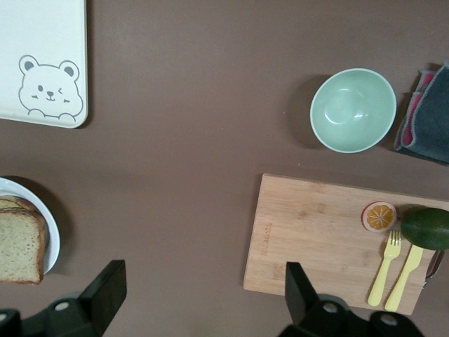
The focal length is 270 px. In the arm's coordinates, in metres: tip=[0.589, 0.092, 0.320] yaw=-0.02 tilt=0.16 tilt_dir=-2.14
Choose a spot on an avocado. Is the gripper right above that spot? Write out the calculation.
Avocado: pixel (426, 228)
Spot straight below the gripper: (233, 157)
Offset right in the image ≈ 0.298 m
Offset up in the image ≈ -0.093 m
Image right, in the arm's axes = (cos(yaw), sin(yaw)) = (cos(-0.02), sin(-0.02)) = (1.000, -0.020)
Image up, in the arm's axes = (-sin(yaw), cos(yaw)) = (0.020, 1.000)
Move = offset right × image right + offset up × image up = 0.298 × (1.000, -0.020) + (-0.093) × (0.020, 1.000) = (0.296, -0.099) m
Goal = tip + move = (0.589, 0.092) + (0.296, -0.099) = (0.885, -0.007) m
Length of the move = √(0.296² + (-0.099)²) = 0.312 m
Lined up (within 0.02 m)? 0.312 ≥ 0.02, so no
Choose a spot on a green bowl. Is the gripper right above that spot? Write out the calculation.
Green bowl: pixel (353, 110)
Spot straight below the gripper: (233, 157)
Offset right in the image ≈ 0.189 m
Offset up in the image ≈ 0.082 m
Image right, in the arm's axes = (cos(yaw), sin(yaw)) = (cos(-0.02), sin(-0.02)) = (1.000, -0.020)
Image up, in the arm's axes = (-sin(yaw), cos(yaw)) = (0.020, 1.000)
Move = offset right × image right + offset up × image up = 0.189 × (1.000, -0.020) + 0.082 × (0.020, 1.000) = (0.191, 0.078) m
Goal = tip + move = (0.589, 0.092) + (0.191, 0.078) = (0.780, 0.170) m
Length of the move = √(0.191² + 0.078²) = 0.206 m
Lined up (within 0.02 m)? 0.206 ≥ 0.02, so no
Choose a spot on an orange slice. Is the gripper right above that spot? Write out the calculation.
Orange slice: pixel (379, 216)
Spot straight below the gripper: (233, 157)
Offset right in the image ≈ 0.253 m
Offset up in the image ≈ -0.097 m
Image right, in the arm's axes = (cos(yaw), sin(yaw)) = (cos(-0.02), sin(-0.02)) = (1.000, -0.020)
Image up, in the arm's axes = (-sin(yaw), cos(yaw)) = (0.020, 1.000)
Move = offset right × image right + offset up × image up = 0.253 × (1.000, -0.020) + (-0.097) × (0.020, 1.000) = (0.251, -0.102) m
Goal = tip + move = (0.589, 0.092) + (0.251, -0.102) = (0.840, -0.010) m
Length of the move = √(0.251² + (-0.102)²) = 0.271 m
Lined up (within 0.02 m)? 0.271 ≥ 0.02, so no
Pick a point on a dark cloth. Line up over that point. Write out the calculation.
Dark cloth: pixel (424, 116)
Spot straight below the gripper: (233, 157)
Offset right in the image ≈ 0.295 m
Offset up in the image ≈ 0.073 m
Image right, in the arm's axes = (cos(yaw), sin(yaw)) = (cos(-0.02), sin(-0.02)) = (1.000, -0.020)
Image up, in the arm's axes = (-sin(yaw), cos(yaw)) = (0.020, 1.000)
Move = offset right × image right + offset up × image up = 0.295 × (1.000, -0.020) + 0.073 × (0.020, 1.000) = (0.296, 0.067) m
Goal = tip + move = (0.589, 0.092) + (0.296, 0.067) = (0.885, 0.159) m
Length of the move = √(0.296² + 0.067²) = 0.303 m
Lined up before moving (within 0.02 m)? 0.303 ≥ 0.02, so no
